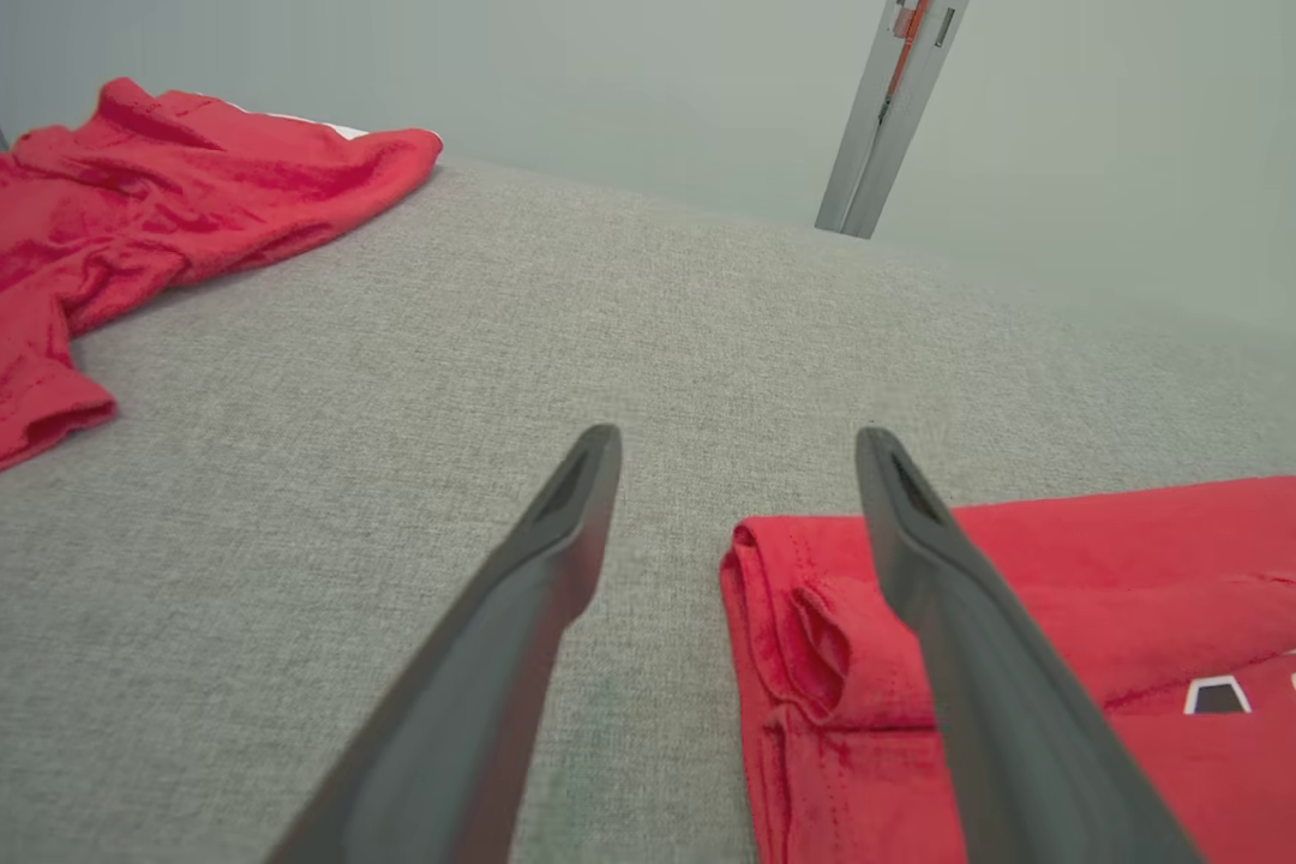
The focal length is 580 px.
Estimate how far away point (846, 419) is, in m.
0.240
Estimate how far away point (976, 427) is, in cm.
25.4
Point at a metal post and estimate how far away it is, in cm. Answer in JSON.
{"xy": [889, 119], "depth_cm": 64.0}
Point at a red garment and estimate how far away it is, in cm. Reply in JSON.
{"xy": [133, 203], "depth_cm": 22.4}
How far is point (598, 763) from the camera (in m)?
0.137
